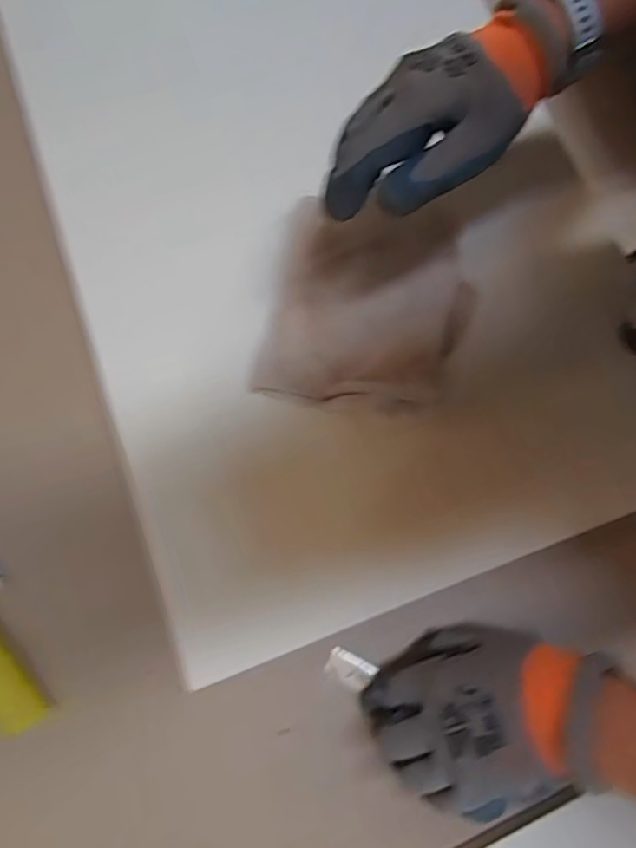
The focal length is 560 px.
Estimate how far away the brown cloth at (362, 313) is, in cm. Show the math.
Endpoints: (272, 304), (474, 304)
Real size ≈ 15.8 cm
Apparent size = 474 - 272 = 202 px
Distance from the camera = focal length × real size / apparent size = 560 × 15.8 / 202 = 43.8 cm
